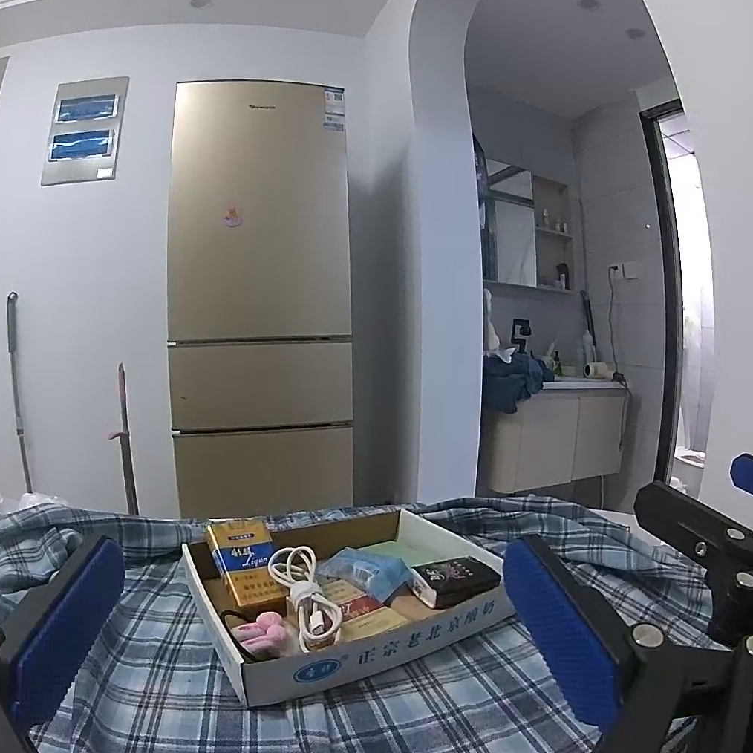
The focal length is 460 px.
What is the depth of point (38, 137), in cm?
140.9
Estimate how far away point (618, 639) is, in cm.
6.4
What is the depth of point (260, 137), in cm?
116.2
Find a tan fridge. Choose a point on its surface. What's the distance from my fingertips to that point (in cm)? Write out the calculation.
Where the fingertips would meet: at (314, 523), depth ≈ 13.1 cm
Tan fridge: at (260, 330), depth ≈ 124.3 cm
Forward = object depth - fingertip depth = 124.3 - 13.1 = 111.2 cm
Right of the fingertips ≈ -15.1 cm
Down from the fingertips ≈ -23.9 cm
Distance = √(forward² + right² + down²) = √(111.2² + (-15.1)² + (-23.9)²) = 114.7 cm
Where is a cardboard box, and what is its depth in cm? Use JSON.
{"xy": [260, 682], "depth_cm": 23.1}
